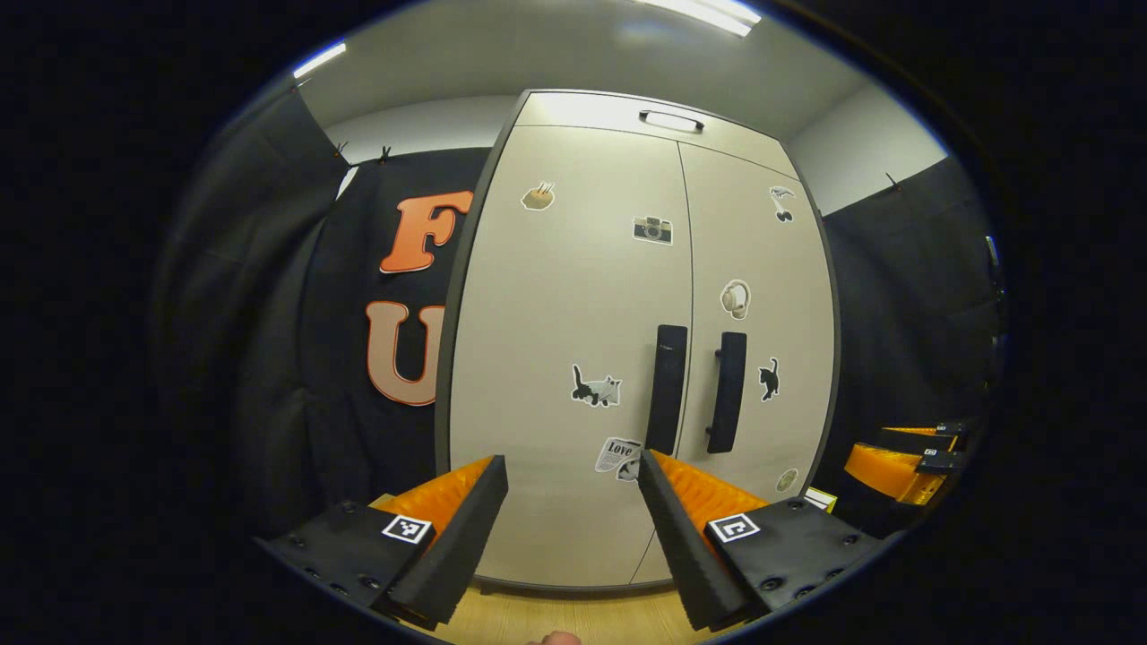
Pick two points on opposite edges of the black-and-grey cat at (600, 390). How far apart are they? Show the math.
Real span ≈ 5.0 cm
Edge pixels: (575, 382), (620, 397)
Span in pixels = √((620 − 575)² + (397 − 382)²) = 47 px
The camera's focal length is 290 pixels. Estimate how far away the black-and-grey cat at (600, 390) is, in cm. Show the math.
Distance from the camera = focal length × real span / span in pixels = 290 × 5.0 / 47 = 30.9 cm
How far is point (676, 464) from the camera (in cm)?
12.8
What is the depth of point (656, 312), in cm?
30.0
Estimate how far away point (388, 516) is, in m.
0.065
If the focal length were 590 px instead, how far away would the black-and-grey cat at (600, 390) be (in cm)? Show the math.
Distance from the camera = focal length × real span / span in pixels = 590 × 5.0 / 47 = 62.8 cm
